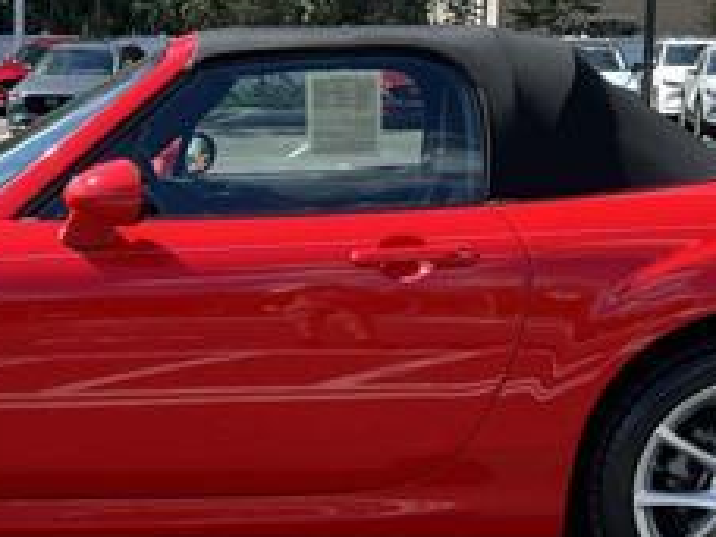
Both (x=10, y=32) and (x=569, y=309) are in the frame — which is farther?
(x=10, y=32)

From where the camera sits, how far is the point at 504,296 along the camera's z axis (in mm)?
3909

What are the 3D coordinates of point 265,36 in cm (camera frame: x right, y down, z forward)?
(-25, -62, 422)

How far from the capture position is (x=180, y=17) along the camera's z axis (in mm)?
43075

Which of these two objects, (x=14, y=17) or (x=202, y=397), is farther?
(x=14, y=17)

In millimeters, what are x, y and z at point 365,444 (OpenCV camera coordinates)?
(17, 433, 3942)

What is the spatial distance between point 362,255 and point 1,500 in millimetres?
1091

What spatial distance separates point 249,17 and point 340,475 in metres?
37.0

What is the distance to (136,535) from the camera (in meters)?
3.97

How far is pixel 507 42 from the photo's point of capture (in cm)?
433

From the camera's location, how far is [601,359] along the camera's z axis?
3.97 meters

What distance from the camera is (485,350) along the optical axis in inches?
154

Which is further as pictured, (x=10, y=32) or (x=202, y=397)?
(x=10, y=32)

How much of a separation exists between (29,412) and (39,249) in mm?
403

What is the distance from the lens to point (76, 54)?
23807mm

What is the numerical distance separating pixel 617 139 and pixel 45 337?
157 cm

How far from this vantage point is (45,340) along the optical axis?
3828mm

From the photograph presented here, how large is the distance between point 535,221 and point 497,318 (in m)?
0.27

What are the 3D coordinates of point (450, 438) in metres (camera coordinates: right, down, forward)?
(0.23, 0.42, 3.96)

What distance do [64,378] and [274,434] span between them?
53 cm

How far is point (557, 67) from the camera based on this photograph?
4.28 m
